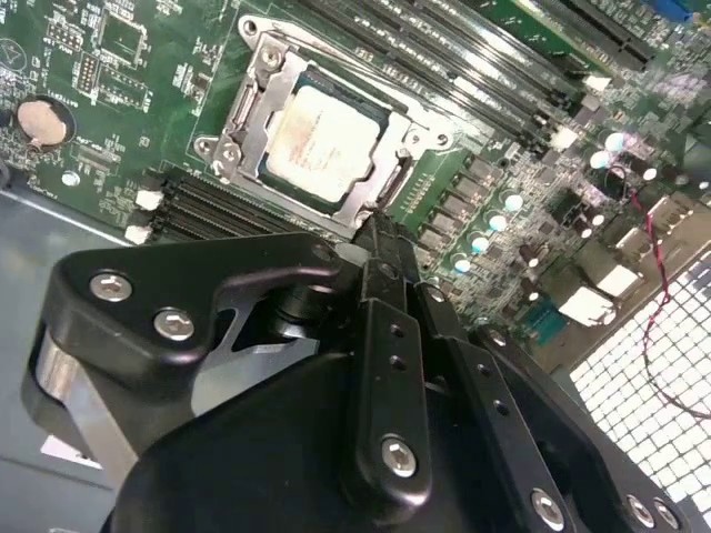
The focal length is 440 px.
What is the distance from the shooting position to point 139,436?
0.203ft

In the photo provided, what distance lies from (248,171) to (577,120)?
0.466 feet

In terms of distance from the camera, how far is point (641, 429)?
0.182 metres

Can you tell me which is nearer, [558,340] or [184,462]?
[184,462]

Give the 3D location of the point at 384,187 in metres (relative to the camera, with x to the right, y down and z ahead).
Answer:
(0.015, -0.036, 0.206)

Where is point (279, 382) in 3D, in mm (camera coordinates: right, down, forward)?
(-12, 20, 74)

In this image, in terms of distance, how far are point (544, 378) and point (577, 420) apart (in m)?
0.014

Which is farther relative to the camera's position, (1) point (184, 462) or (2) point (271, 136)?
(2) point (271, 136)

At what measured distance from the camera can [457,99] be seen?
190 mm

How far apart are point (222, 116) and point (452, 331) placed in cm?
14.5

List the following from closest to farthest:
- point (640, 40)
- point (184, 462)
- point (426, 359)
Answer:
point (184, 462) < point (426, 359) < point (640, 40)

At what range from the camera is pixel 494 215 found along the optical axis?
21.2 cm

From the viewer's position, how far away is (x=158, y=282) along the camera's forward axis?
2.97 inches

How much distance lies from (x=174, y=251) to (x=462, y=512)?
0.221 ft

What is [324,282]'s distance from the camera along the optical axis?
10.7cm

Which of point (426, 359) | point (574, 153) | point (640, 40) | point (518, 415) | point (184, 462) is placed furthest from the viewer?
point (574, 153)

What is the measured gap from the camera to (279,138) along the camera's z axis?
193mm

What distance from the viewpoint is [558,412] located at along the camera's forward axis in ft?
0.319

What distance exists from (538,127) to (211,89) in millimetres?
142

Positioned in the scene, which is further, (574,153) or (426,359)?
(574,153)

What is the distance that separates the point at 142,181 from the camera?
0.642ft

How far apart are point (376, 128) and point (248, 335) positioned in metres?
0.121

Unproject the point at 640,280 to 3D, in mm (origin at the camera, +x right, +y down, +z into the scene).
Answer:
(136, 8, 207)
